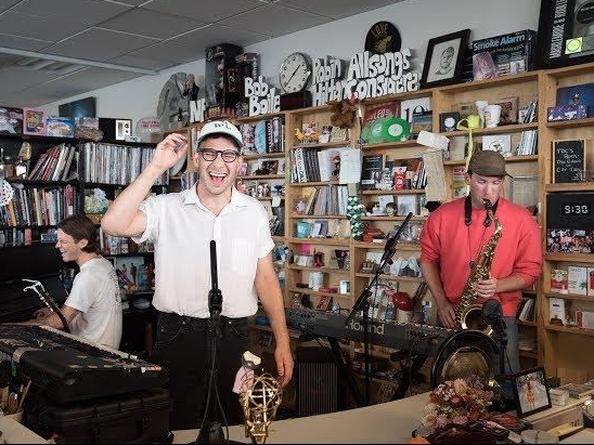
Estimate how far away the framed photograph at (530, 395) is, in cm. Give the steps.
Endpoints: (524, 370), (534, 414)
Physical size ≈ 15.1 cm
Size in pixels = √((534 - 524)² + (414 - 370)²) = 45 px
Focal length ≈ 640 px
Depth = focal length × physical size / size in pixels = 640 × 15.1 / 45 = 214.8 cm
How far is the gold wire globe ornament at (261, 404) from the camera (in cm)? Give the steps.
Endpoints: (270, 374), (247, 437)
Physical size ≈ 18.1 cm
Size in pixels = √((270 - 247)² + (437 - 374)²) = 67 px
Depth = focal length × physical size / size in pixels = 640 × 18.1 / 67 = 172.9 cm
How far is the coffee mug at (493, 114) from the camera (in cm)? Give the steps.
Endpoints: (492, 104), (492, 127)
Physical size ≈ 16.9 cm
Size in pixels = 127 - 104 = 23 px
Depth = focal length × physical size / size in pixels = 640 × 16.9 / 23 = 470.3 cm
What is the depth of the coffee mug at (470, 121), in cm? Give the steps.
Endpoints: (457, 123), (481, 123)
Physical size ≈ 17.3 cm
Size in pixels = 481 - 457 = 24 px
Depth = focal length × physical size / size in pixels = 640 × 17.3 / 24 = 461.3 cm
